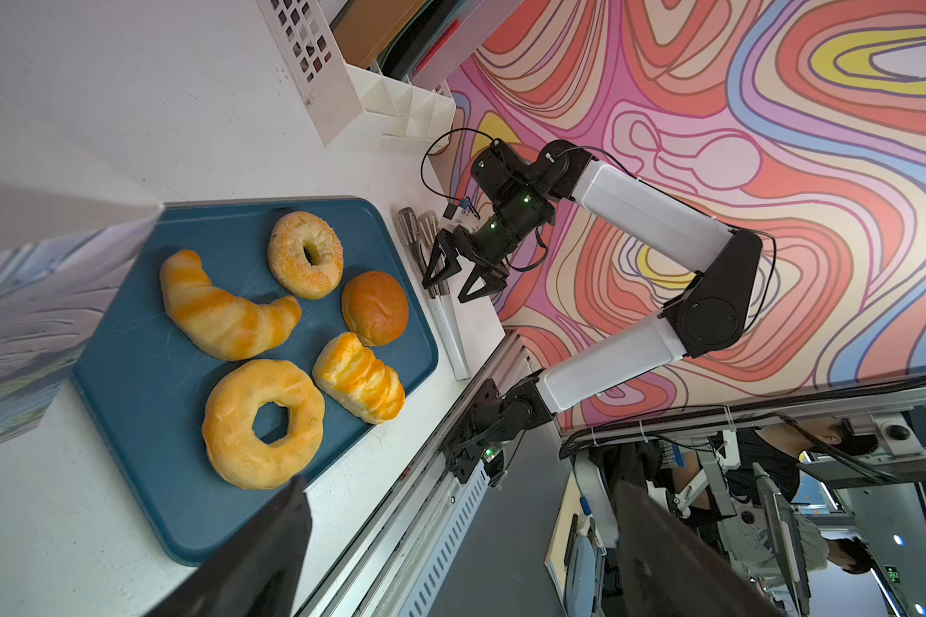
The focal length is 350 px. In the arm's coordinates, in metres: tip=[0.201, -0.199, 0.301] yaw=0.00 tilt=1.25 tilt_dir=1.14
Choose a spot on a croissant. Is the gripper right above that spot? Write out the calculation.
Croissant: pixel (234, 328)
Where the gripper would land: (131, 534)
Offset right in the image ≈ 0.002 m
Offset up in the image ≈ 0.139 m
Image right, in the arm's axes = (cos(yaw), sin(yaw)) = (cos(0.00), sin(0.00)) = (1.000, 0.000)
Image up, in the arm's axes = (-sin(yaw), cos(yaw)) = (0.000, 1.000)
Move = offset right * image right + offset up * image up = 0.002 * (1.000, 0.000) + 0.139 * (0.000, 1.000) = (0.002, 0.139) m
Target = tip + move = (0.201, -0.199) + (0.002, 0.139) = (0.203, -0.060) m
Distance to move = sqrt(0.002^2 + 0.139^2) = 0.139 m
Lined up (within 0.02 m)? 0.139 >= 0.02, so no
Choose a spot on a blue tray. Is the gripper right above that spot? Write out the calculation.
Blue tray: pixel (143, 376)
Where the gripper would land: (131, 534)
Offset right in the image ≈ -0.034 m, ignoring height (the point only appears right of the landing spot because of the viewpoint)
Offset up in the image ≈ 0.097 m
Image right, in the arm's axes = (cos(yaw), sin(yaw)) = (cos(0.00), sin(0.00)) = (1.000, 0.000)
Image up, in the arm's axes = (-sin(yaw), cos(yaw)) = (0.000, 1.000)
Move = offset right * image right + offset up * image up = -0.034 * (1.000, 0.000) + 0.097 * (0.000, 1.000) = (-0.034, 0.097) m
Target = tip + move = (0.201, -0.199) + (-0.034, 0.097) = (0.167, -0.102) m
Distance to move = sqrt((-0.034)^2 + 0.097^2) = 0.103 m
Lined up (within 0.02 m)? 0.103 >= 0.02, so no
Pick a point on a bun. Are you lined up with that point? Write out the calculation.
Bun: pixel (374, 302)
Where the gripper would land: (131, 534)
Offset right in the image ≈ 0.137 m
Offset up in the image ≈ 0.235 m
Image right, in the arm's axes = (cos(yaw), sin(yaw)) = (cos(0.00), sin(0.00)) = (1.000, 0.000)
Image up, in the arm's axes = (-sin(yaw), cos(yaw)) = (0.000, 1.000)
Move = offset right * image right + offset up * image up = 0.137 * (1.000, 0.000) + 0.235 * (0.000, 1.000) = (0.137, 0.235) m
Target = tip + move = (0.201, -0.199) + (0.137, 0.235) = (0.338, 0.036) m
Distance to move = sqrt(0.137^2 + 0.235^2) = 0.272 m
Lined up (within 0.02 m)? 0.272 >= 0.02, so no
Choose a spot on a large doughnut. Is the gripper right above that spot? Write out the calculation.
Large doughnut: pixel (252, 463)
Where the gripper would land: (131, 534)
Offset right in the image ≈ 0.052 m
Offset up in the image ≈ 0.048 m
Image right, in the arm's axes = (cos(yaw), sin(yaw)) = (cos(0.00), sin(0.00)) = (1.000, 0.000)
Image up, in the arm's axes = (-sin(yaw), cos(yaw)) = (0.000, 1.000)
Move = offset right * image right + offset up * image up = 0.052 * (1.000, 0.000) + 0.048 * (0.000, 1.000) = (0.052, 0.048) m
Target = tip + move = (0.201, -0.199) + (0.052, 0.048) = (0.253, -0.151) m
Distance to move = sqrt(0.052^2 + 0.048^2) = 0.071 m
Lined up (within 0.02 m)? 0.071 >= 0.02, so no
